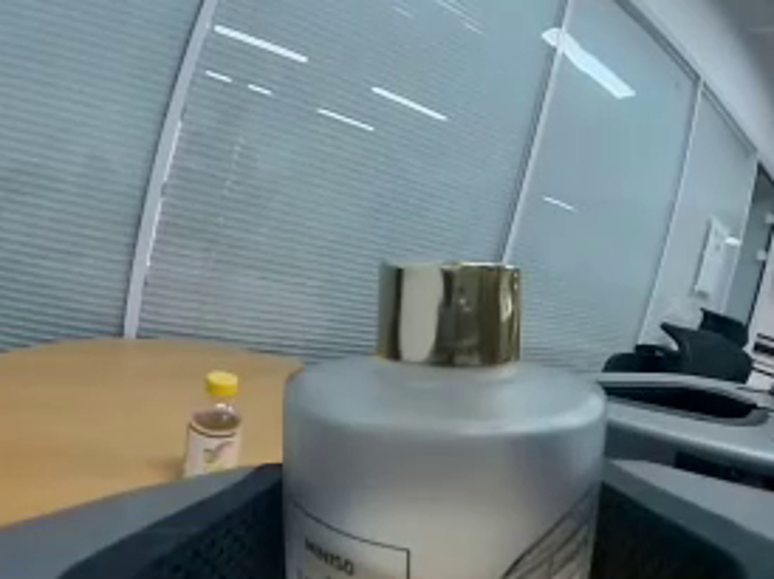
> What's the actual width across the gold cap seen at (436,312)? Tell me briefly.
Roughly 1.7 cm.
